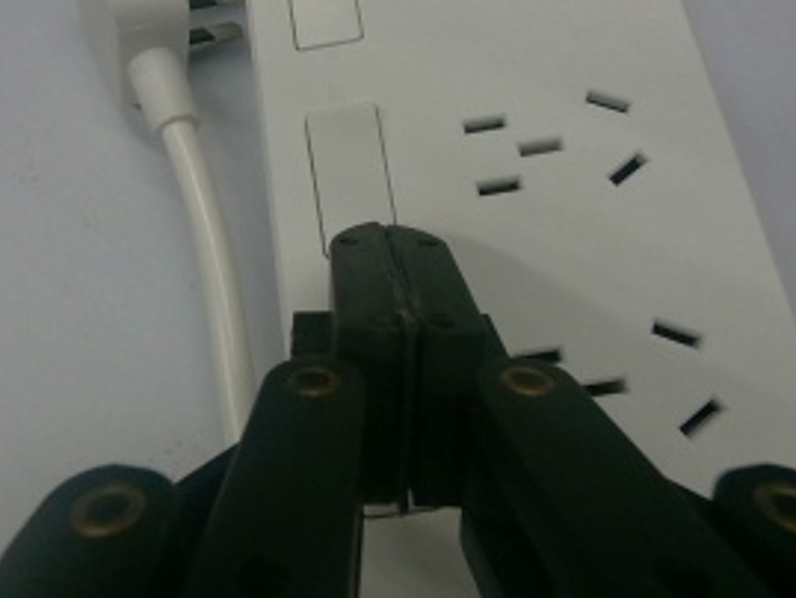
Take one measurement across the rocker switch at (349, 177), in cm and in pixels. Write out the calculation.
Real size ≈ 1.3 cm
Edge pixels: (315, 183), (385, 171)
Size in pixels = sqrt((385 - 315)^2 + (183 - 171)^2) = 71 px
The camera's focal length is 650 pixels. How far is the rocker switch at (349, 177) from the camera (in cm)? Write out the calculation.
Depth = focal length * real size / size in pixels = 650 * 1.3 / 71 = 11.9 cm
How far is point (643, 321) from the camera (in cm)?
10.7
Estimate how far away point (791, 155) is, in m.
0.136
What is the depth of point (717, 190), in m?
0.112
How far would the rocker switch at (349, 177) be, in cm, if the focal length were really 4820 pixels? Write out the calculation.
Depth = focal length * real size / size in pixels = 4820 * 1.3 / 71 = 88.3 cm
